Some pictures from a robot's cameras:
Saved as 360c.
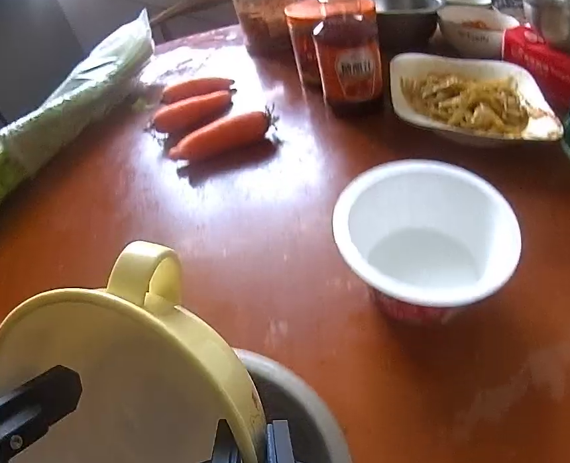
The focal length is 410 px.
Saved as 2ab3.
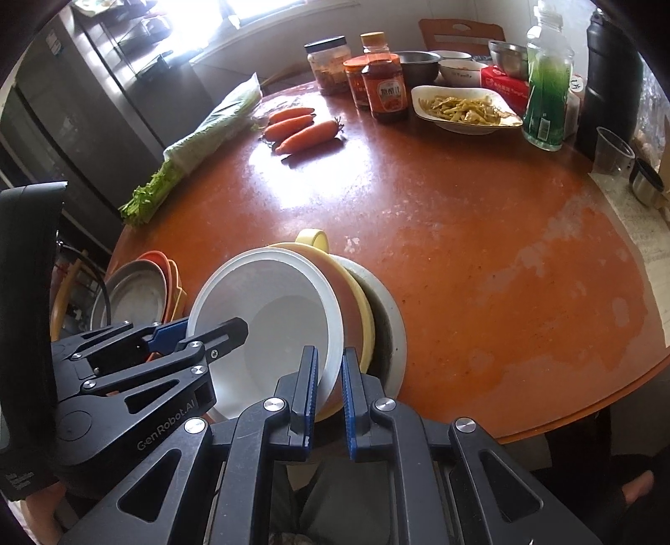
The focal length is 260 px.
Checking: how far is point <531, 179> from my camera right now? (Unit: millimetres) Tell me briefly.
The picture puts point <531, 179> at a depth of 221 mm.
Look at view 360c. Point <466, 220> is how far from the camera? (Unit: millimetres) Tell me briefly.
Point <466, 220> sits 253 mm from the camera.
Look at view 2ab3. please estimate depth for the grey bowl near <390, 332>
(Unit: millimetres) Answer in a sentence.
Relative to the camera, the grey bowl near <390, 332> sits at a depth of 147 mm.
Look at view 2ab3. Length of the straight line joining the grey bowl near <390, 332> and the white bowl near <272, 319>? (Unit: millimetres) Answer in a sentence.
The vector from the grey bowl near <390, 332> to the white bowl near <272, 319> has a length of 79 mm.
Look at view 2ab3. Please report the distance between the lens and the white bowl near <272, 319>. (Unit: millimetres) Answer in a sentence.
The camera sees the white bowl near <272, 319> at a depth of 173 mm.
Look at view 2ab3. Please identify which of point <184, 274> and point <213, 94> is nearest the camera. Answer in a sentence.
For point <184, 274> versus point <213, 94>, closer to the camera is point <184, 274>.
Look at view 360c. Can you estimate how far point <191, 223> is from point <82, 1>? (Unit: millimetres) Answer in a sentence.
The real-world distance between point <82, 1> and point <191, 223> is approximately 1335 mm.
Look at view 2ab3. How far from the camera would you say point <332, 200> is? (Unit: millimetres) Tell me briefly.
Point <332, 200> is at a depth of 282 mm.
